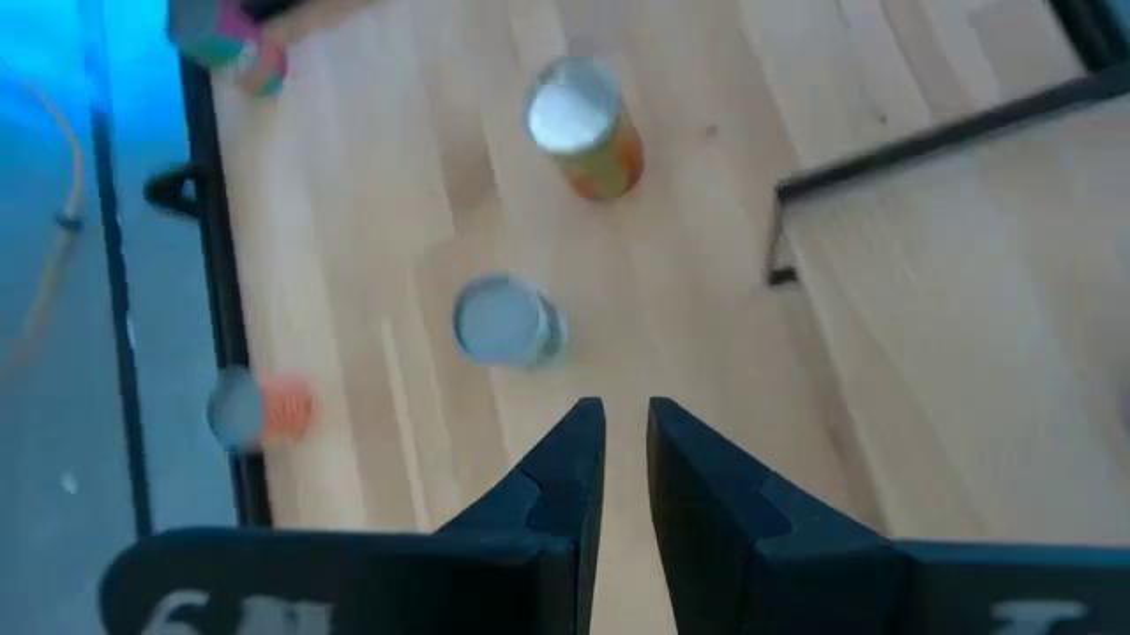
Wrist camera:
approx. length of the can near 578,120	11.2 cm
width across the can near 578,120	6.3 cm
